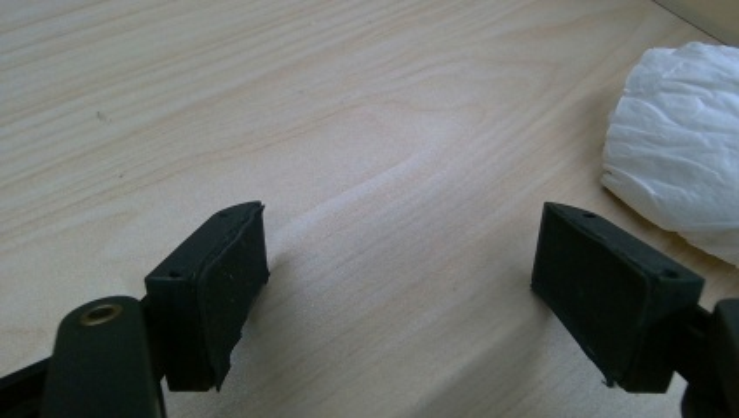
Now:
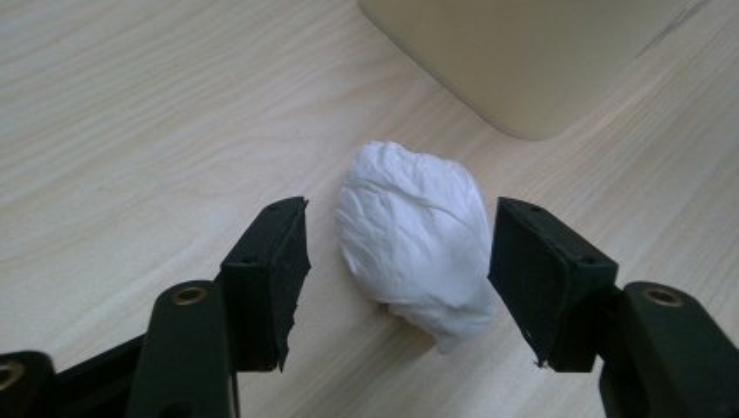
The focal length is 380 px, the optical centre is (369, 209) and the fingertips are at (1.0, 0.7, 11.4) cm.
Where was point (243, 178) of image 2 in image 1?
[461, 96]
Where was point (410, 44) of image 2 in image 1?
out of view
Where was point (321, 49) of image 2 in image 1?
out of view
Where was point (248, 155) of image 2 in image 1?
[464, 74]
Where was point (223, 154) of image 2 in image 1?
[435, 70]
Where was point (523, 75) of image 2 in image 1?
out of view
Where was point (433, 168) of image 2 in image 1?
out of view
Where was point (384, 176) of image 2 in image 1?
[713, 72]
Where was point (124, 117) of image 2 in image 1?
[321, 27]
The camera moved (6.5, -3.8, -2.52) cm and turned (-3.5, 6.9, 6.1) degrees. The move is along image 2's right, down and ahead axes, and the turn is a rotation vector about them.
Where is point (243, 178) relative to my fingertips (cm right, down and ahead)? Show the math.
Same point in image 1: (461, 96)
Lens distortion: small
Corrected for the turn = (461, 96) rotated by (3.5, -6.9, -6.1) degrees = (402, 66)
Shift in x = 402 − 243 = 159 px
Pixels from centre = 402 − 369 = 33 px
Depth = (focal length × move right − pixels from centre × move ahead) / shift = (380 × 6.5 − 33 × (-2.52)) / 159 = (2470 − (-83.16)) / 159 = 2553.16 / 159 = 16.1 cm
Right of the camera = (x − centre x) × depth / focal length = (243 − 369) × 16.1 / 380 = -5.3 cm
Down from the camera = (y − centre y) × depth / focal length = (178 − 209) × 16.1 / 380 = -1.3 cm
Offset = (right, down, depth) − fingertips = (-5.3, -1.3, 16.1) − (1.0, 0.7, 11.4) = (-6.3, -2.0, 4.7) cm
Between the fingers? no
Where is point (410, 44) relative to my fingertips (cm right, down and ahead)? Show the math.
Same point in image 1: out of view, so can't triangulate
Estimated depth ≈ 19.1 cm
Right of the camera = (x − centre x) × depth / focal length = (410 − 369) × 19.1 / 380 = 2.1 cm
Down from the camera = (y − centre y) × depth / focal length = (44 − 209) × 19.1 / 380 = -8.3 cm
Offset = (right, down, depth) − fingertips = (2.1, -8.3, 19.1) − (1.0, 0.7, 11.4) = (1.1, -9.0, 7.7) cm
Between the fingers? no
